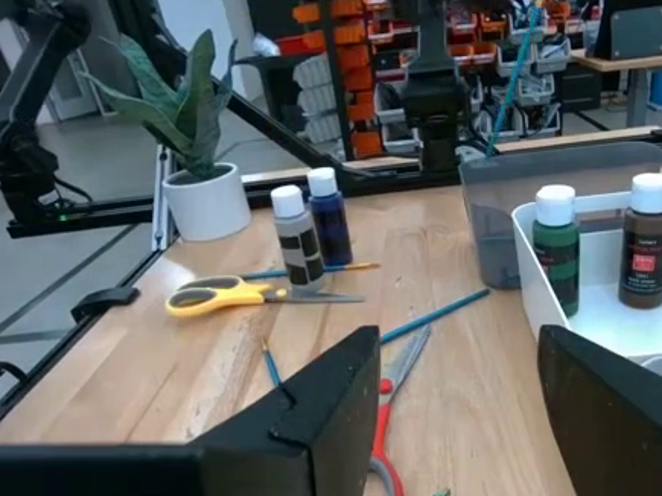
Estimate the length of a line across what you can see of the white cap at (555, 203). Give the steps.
Physical size ≈ 3.0 cm
Edges: (555, 184), (555, 225)
Apparent size = 225 - 184 = 41 px
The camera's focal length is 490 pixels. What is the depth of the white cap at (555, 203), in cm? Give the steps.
Depth = focal length × physical size / apparent size = 490 × 3.0 / 41 = 35.9 cm
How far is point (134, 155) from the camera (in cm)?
396.9
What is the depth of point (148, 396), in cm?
36.0
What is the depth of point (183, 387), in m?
0.366
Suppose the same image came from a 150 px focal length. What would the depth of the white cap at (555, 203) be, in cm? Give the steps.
Depth = focal length × physical size / apparent size = 150 × 3.0 / 41 = 11.0 cm
